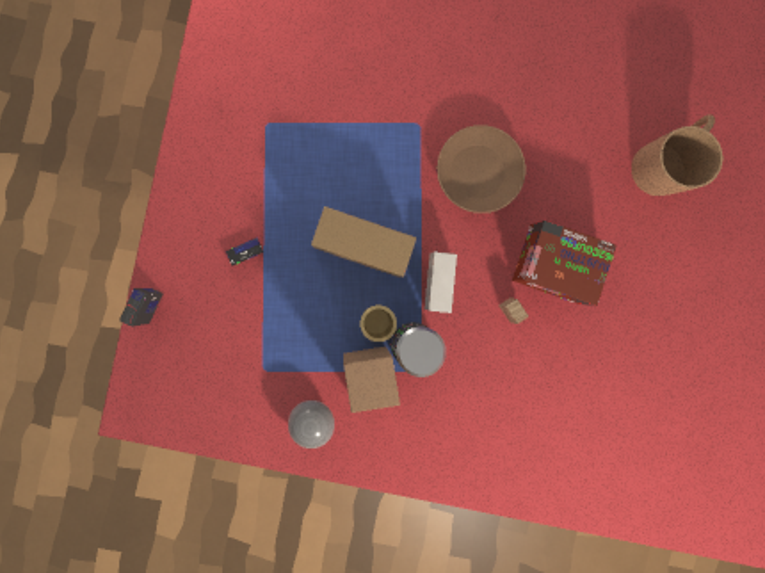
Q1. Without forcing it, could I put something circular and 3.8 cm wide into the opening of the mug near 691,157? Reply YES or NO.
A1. YES.

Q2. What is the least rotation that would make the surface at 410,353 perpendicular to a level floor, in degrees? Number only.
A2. 89

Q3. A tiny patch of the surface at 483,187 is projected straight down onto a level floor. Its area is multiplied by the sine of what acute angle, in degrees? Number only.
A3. 89

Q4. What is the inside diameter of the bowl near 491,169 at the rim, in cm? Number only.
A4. 12.5

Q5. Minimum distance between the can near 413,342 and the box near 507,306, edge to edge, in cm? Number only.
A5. 10.6

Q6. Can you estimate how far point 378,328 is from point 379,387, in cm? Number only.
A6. 16.2

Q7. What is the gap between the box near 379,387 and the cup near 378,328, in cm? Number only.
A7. 1.3

